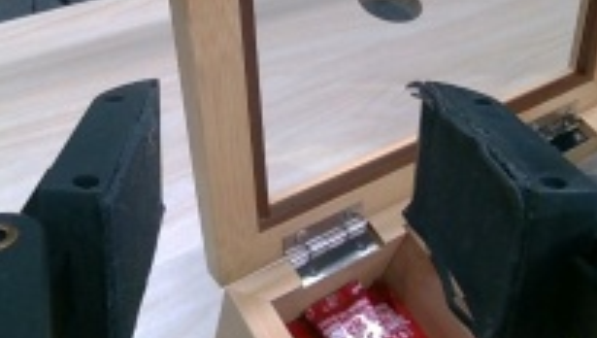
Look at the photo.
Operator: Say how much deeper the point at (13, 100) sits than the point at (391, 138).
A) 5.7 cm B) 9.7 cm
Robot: B
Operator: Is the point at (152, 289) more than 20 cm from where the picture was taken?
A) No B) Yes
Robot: B
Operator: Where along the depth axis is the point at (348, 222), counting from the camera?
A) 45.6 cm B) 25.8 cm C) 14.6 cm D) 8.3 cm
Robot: B
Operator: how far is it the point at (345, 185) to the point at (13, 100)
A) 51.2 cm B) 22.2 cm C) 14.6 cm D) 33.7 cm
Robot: B
